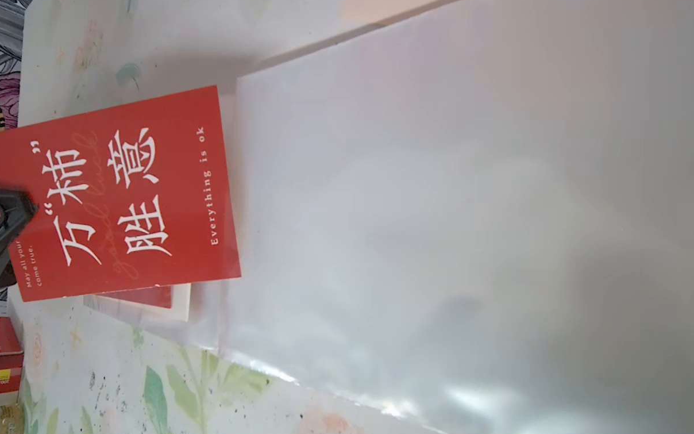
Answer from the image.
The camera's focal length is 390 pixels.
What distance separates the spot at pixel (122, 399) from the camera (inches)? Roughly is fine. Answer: Close to 12 inches.
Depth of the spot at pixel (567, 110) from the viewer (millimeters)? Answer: Approximately 138 millimeters.
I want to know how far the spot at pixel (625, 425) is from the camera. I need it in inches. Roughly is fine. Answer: Looks like 5 inches.
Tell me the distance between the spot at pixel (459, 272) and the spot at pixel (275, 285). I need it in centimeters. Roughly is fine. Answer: roughly 9 centimeters
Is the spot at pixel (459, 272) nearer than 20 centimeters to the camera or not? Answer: yes
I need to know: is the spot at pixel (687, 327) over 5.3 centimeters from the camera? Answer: yes
